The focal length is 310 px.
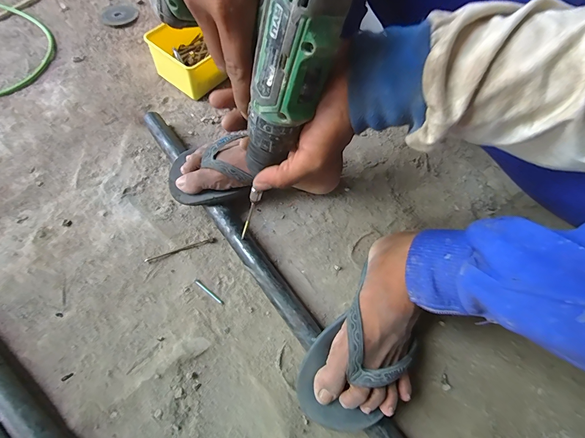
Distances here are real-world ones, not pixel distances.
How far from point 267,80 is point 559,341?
0.896ft

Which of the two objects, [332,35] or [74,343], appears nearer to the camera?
[332,35]

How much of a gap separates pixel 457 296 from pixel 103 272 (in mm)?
438

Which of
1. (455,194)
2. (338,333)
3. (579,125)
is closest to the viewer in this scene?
(579,125)

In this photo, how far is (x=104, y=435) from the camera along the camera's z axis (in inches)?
13.92

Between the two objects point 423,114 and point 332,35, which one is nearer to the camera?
point 332,35

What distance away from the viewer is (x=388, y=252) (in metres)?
0.39

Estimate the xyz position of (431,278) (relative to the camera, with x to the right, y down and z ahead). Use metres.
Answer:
(0.143, 0.062, 0.322)

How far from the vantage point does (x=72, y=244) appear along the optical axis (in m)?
0.45

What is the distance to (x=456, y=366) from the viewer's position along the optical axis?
39.6 centimetres

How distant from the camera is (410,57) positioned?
21.1 cm

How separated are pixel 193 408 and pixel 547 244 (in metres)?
0.39

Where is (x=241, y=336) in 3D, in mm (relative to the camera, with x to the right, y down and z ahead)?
(-65, 150, 401)

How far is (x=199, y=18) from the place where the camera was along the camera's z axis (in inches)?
8.73

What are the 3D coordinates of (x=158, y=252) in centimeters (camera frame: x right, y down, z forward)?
(-18.8, 4.7, 44.0)

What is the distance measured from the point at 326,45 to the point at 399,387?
0.35 metres

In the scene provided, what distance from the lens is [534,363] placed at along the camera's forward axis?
40.2 centimetres

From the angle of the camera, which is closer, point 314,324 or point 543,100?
point 543,100

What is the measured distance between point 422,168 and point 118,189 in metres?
0.50

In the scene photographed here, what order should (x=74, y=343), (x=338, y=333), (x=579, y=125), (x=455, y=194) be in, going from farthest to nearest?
(x=455, y=194) → (x=74, y=343) → (x=338, y=333) → (x=579, y=125)

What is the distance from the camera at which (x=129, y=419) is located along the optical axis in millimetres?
358

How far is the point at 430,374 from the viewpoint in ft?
1.29

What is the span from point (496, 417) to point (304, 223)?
342 mm
